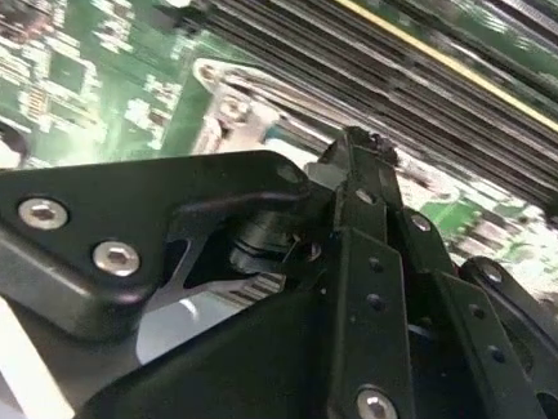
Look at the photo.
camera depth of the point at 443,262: 110 mm.
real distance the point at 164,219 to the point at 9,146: 156 mm.
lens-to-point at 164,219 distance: 83 mm.
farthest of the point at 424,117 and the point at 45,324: The point at 424,117.
